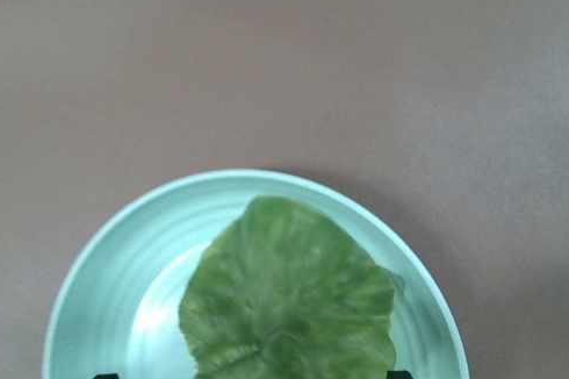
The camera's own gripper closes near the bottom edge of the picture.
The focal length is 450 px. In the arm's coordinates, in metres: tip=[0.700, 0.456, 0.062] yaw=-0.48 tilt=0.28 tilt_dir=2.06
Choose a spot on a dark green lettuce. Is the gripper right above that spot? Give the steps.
Dark green lettuce: pixel (289, 336)
Spot straight below the gripper: (278, 353)
Offset right in the picture ≈ 0.005 m
Offset up in the picture ≈ 0.008 m
Picture right, in the arm's axes = (cos(yaw), sin(yaw)) = (cos(-0.48), sin(-0.48)) = (0.887, -0.462)
Picture up, in the arm's axes = (-sin(yaw), cos(yaw)) = (0.462, 0.887)
Move = offset right × picture right + offset up × picture up = 0.005 × (0.887, -0.462) + 0.008 × (0.462, 0.887) = (0.008, 0.005) m
Target = tip + move = (0.700, 0.456) + (0.008, 0.005) = (0.708, 0.461) m
Distance to move = √(0.008² + 0.005²) = 0.009 m
Lined up (within 0.02 m)? 0.009 < 0.02, so yes
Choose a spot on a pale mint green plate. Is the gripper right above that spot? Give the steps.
Pale mint green plate: pixel (108, 283)
Spot straight below the gripper: (278, 353)
Offset right in the picture ≈ -0.089 m
Offset up in the picture ≈ 0.029 m
Picture right, in the arm's axes = (cos(yaw), sin(yaw)) = (cos(-0.48), sin(-0.48)) = (0.887, -0.462)
Picture up, in the arm's axes = (-sin(yaw), cos(yaw)) = (0.462, 0.887)
Move = offset right × picture right + offset up × picture up = -0.089 × (0.887, -0.462) + 0.029 × (0.462, 0.887) = (-0.066, 0.067) m
Target = tip + move = (0.700, 0.456) + (-0.066, 0.067) = (0.634, 0.523) m
Distance to move = √((-0.066)² + 0.067²) = 0.094 m
Lined up (within 0.02 m)? 0.094 ≥ 0.02, so no
